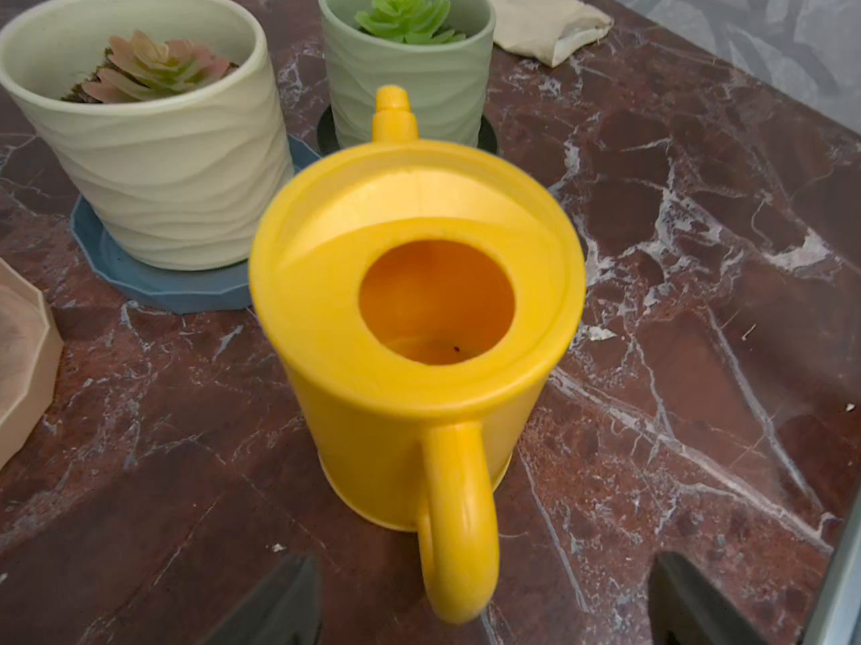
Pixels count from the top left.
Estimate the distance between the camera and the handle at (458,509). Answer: 0.105 m.
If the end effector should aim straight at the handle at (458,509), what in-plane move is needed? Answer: Left: 0.005 m, up: 0.004 m.
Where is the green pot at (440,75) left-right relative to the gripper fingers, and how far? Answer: Left: 0.022 m.
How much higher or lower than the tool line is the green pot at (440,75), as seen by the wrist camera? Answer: Up: 0.089 m.
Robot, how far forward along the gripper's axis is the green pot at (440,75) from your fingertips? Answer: 0.219 m.
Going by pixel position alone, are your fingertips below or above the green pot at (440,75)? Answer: Below.
